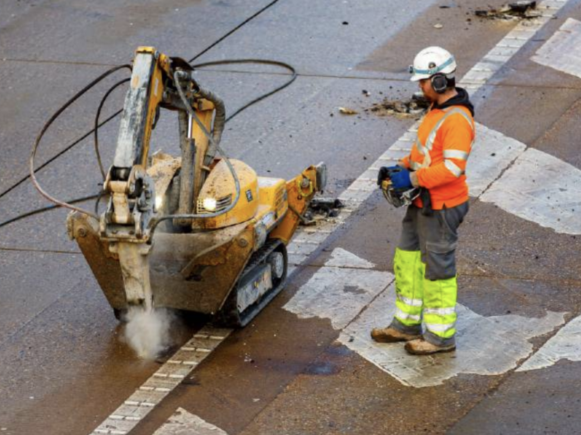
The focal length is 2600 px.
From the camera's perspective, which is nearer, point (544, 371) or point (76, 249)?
point (544, 371)

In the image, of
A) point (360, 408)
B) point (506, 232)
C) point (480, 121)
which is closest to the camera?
point (360, 408)

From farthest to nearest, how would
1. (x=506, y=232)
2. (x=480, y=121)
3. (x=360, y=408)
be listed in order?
(x=480, y=121) > (x=506, y=232) > (x=360, y=408)

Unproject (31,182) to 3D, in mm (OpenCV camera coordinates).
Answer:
(-2221, -304, 22290)

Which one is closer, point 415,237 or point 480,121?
point 415,237

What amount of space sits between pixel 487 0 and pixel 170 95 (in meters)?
12.5

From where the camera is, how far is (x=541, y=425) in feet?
49.8

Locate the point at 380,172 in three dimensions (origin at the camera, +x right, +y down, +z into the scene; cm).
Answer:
(57, -29, 1661)

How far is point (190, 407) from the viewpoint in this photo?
52.4 ft

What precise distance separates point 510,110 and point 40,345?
7.55 metres

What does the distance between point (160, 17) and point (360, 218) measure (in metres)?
8.44

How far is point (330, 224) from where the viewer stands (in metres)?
20.5

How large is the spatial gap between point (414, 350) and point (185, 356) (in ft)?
4.95

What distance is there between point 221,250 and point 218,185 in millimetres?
606

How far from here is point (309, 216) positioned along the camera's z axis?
68.0 ft

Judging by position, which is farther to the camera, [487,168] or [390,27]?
[390,27]

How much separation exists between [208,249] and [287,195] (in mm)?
1886

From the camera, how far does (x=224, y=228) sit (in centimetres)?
1684

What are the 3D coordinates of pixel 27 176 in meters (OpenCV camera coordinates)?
(-2.29, -0.35, 22.57)

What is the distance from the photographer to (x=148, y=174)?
16.0 m

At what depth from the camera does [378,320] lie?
698 inches

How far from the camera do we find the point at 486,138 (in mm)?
22928

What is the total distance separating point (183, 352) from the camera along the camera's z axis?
17123 mm
